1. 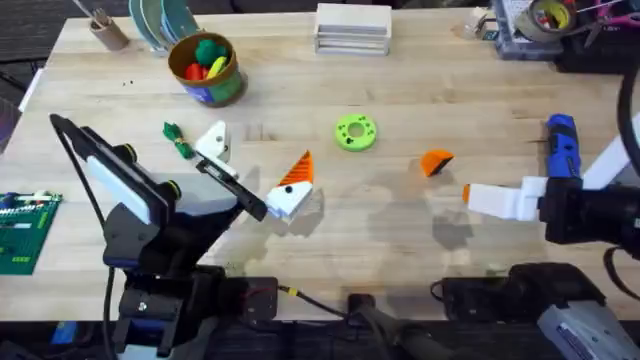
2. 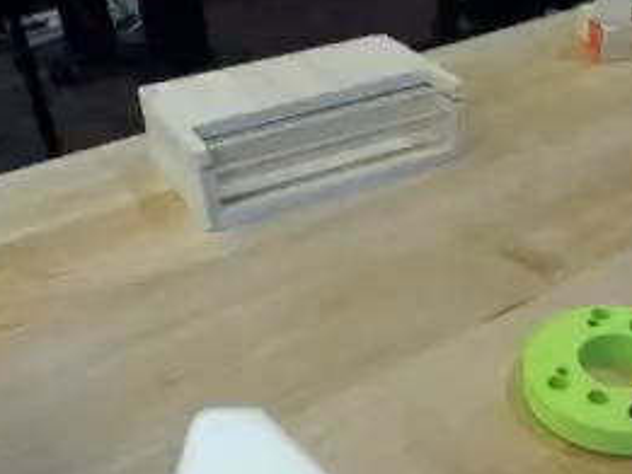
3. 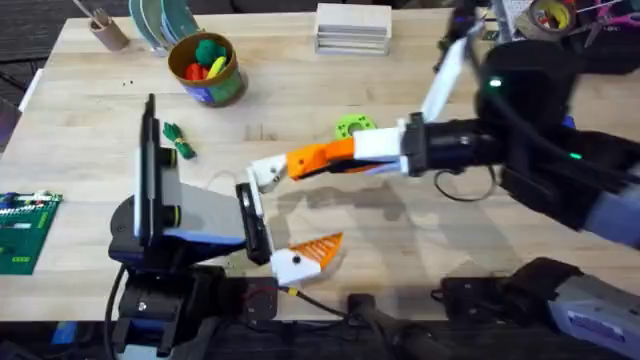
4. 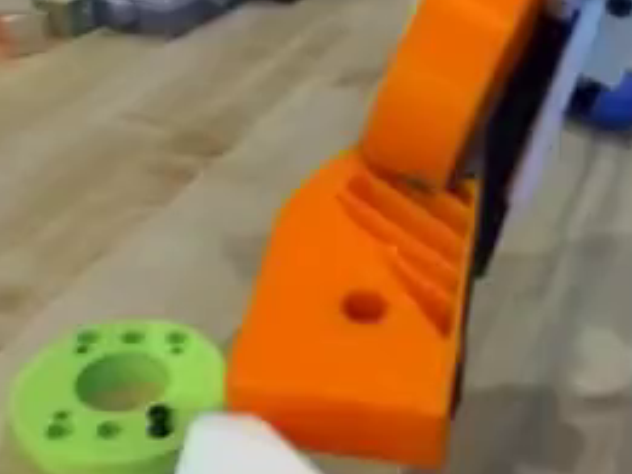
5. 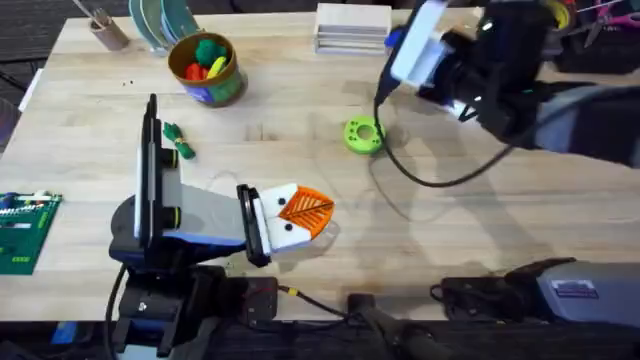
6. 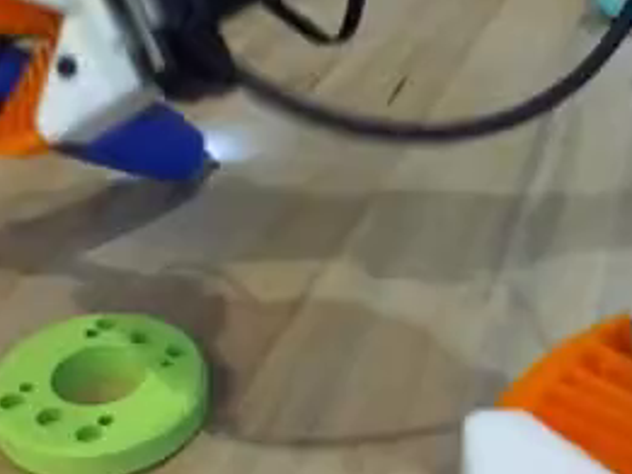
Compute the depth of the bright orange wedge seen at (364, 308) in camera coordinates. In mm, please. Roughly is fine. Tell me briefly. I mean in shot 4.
About 150 millimetres from the camera.
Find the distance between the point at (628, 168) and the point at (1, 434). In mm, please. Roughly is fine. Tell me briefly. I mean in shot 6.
I'd say 423 millimetres.
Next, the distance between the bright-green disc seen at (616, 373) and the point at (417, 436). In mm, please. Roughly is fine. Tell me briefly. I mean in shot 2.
I get 104 millimetres.
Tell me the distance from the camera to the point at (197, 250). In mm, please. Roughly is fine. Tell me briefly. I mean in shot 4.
Roughly 494 millimetres from the viewpoint.
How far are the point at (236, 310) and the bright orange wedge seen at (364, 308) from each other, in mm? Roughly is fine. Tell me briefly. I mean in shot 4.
I'd say 304 millimetres.
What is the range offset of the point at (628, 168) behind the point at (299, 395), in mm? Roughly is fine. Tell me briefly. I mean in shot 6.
Looks like 184 millimetres.
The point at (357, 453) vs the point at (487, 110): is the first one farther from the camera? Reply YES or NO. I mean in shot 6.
NO
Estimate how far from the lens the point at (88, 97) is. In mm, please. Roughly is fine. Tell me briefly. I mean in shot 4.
It's 647 millimetres away.
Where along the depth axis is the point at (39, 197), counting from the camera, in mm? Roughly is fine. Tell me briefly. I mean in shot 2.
597 millimetres or so.
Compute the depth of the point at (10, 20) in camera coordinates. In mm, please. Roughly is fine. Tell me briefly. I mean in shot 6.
Roughly 422 millimetres.
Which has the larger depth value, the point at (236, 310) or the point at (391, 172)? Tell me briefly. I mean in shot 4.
The point at (236, 310) is further away.
